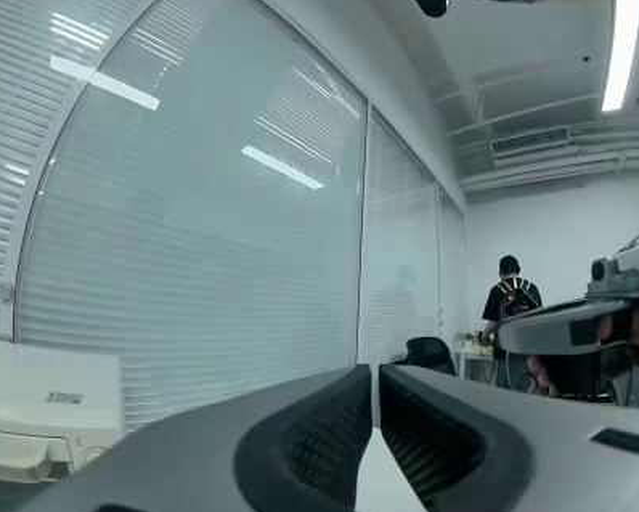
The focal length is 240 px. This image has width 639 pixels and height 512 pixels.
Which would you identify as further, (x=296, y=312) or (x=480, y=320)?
(x=480, y=320)

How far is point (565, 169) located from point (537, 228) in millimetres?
812

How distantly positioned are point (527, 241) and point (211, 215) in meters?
3.217

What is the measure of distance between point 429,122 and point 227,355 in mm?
2419

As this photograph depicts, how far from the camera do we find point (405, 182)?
1504mm

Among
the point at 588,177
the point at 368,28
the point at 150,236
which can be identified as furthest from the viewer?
the point at 588,177

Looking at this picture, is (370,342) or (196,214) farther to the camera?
(370,342)

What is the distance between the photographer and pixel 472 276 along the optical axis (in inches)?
103.60

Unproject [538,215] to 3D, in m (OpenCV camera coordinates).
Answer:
(2.666, -0.495, 2.209)

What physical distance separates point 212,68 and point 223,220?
48.0cm

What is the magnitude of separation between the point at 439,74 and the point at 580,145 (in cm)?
180.0

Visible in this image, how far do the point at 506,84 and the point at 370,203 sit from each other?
2.234m

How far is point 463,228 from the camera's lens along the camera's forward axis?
2591mm

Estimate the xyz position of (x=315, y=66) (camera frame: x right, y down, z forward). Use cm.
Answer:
(-5.3, -86.3, 95.0)

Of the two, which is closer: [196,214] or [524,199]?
[196,214]

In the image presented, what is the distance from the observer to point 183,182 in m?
0.587

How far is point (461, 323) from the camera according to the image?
2.245 metres

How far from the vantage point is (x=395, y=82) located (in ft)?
5.038

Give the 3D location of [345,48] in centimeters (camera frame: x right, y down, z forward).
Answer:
(9.9, -118.0, 112.3)

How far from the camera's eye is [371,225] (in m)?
1.165

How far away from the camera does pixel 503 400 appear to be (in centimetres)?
5.8

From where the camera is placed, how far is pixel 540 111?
68.66 inches

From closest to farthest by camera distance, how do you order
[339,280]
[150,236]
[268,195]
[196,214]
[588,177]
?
[150,236] < [196,214] < [268,195] < [339,280] < [588,177]
